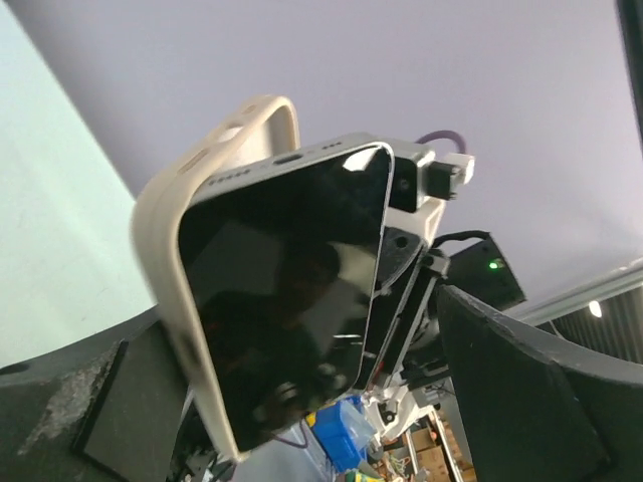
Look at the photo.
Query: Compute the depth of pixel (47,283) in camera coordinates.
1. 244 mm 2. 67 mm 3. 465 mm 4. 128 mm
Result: 3
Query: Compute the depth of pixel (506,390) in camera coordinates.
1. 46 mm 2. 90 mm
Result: 2
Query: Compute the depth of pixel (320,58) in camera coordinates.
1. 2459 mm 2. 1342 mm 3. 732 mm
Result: 3
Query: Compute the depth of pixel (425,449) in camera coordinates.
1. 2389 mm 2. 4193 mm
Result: 2
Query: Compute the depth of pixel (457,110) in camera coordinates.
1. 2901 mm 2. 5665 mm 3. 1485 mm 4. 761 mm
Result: 4
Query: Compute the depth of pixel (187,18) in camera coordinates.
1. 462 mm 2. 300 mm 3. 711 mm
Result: 3
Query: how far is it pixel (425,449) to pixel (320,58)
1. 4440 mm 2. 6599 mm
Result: 1
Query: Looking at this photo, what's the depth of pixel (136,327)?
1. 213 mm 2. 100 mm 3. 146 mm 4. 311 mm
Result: 2
